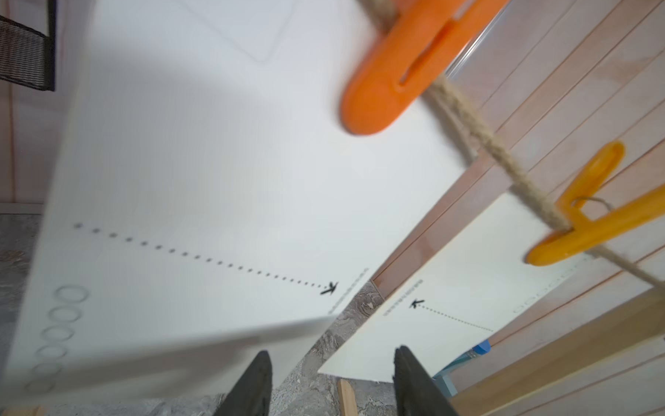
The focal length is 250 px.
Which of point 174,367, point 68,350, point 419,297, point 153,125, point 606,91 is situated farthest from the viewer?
point 606,91

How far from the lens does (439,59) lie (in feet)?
0.183

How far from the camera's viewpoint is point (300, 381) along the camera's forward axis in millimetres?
431

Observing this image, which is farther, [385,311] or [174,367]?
[385,311]

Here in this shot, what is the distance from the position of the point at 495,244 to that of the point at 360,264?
66 mm

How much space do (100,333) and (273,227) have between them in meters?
0.060

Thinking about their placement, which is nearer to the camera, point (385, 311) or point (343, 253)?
point (343, 253)

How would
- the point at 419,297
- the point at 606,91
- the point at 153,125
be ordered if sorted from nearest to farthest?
1. the point at 153,125
2. the point at 419,297
3. the point at 606,91

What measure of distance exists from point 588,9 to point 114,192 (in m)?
0.864

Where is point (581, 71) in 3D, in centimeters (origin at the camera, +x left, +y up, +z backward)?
(-54.2, 27.7, -54.6)

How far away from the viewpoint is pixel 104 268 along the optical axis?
0.064 metres

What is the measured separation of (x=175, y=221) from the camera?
64 mm

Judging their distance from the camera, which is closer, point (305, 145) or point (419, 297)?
point (305, 145)

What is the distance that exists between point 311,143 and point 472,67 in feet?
2.617

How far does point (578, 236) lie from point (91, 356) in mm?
189

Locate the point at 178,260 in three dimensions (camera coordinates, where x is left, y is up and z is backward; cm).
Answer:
(4.4, -1.4, -7.0)

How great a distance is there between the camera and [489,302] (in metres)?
0.144

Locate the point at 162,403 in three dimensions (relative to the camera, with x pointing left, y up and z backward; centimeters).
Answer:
(21.7, -23.5, -31.0)

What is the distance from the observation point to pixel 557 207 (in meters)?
0.114

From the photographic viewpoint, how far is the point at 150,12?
1.73 inches

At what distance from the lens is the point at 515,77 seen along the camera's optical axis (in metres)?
0.619

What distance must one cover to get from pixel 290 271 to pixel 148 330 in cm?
4.8

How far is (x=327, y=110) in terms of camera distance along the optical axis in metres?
0.063
